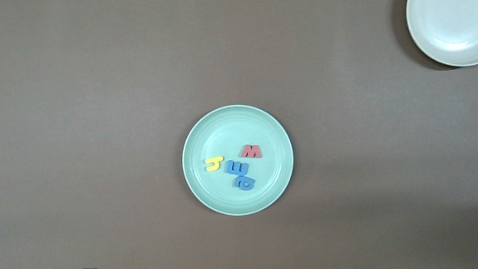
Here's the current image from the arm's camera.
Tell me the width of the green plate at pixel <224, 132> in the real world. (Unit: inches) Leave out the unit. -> 7.9
